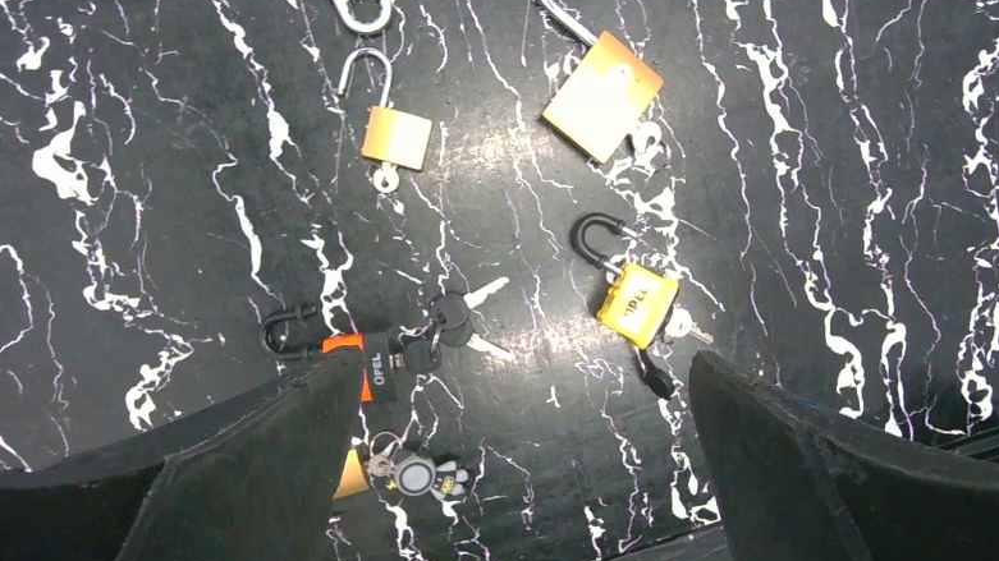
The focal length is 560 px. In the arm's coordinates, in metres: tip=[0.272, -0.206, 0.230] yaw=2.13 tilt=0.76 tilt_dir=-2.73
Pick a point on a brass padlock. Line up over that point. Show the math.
Brass padlock: pixel (608, 92)
Going straight down, the gripper lands at: (483, 280)
Error right in the image ≈ 0.077 m
Error up in the image ≈ 0.118 m
Image right, in the arm's axes = (cos(yaw), sin(yaw)) = (cos(2.13), sin(2.13)) = (-0.531, 0.848)
Image up, in the arm's axes = (-sin(yaw), cos(yaw)) = (-0.848, -0.531)
Move = error right × image right + error up × image up = 0.077 × (-0.531, 0.848) + 0.118 × (-0.848, -0.531) = (-0.141, 0.003) m
New position = tip + move = (0.272, -0.206) + (-0.141, 0.003) = (0.131, -0.203) m
Distance to move = √((-0.141)² + 0.003²) = 0.141 m
Lined up already (within 0.02 m)? 0.141 ≥ 0.02, so no
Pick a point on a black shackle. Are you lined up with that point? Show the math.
Black shackle: pixel (592, 220)
Going straight down, the gripper lands at: (483, 280)
Error right in the image ≈ 0.072 m
Error up in the image ≈ 0.039 m
Image right, in the arm's axes = (cos(yaw), sin(yaw)) = (cos(2.13), sin(2.13)) = (-0.531, 0.848)
Image up, in the arm's axes = (-sin(yaw), cos(yaw)) = (-0.848, -0.531)
Move = error right × image right + error up × image up = 0.072 × (-0.531, 0.848) + 0.039 × (-0.848, -0.531) = (-0.071, 0.040) m
New position = tip + move = (0.272, -0.206) + (-0.071, 0.040) = (0.201, -0.166) m
Distance to move = √((-0.071)² + 0.040²) = 0.081 m
Lined up (within 0.02 m)? 0.081 ≥ 0.02, so no
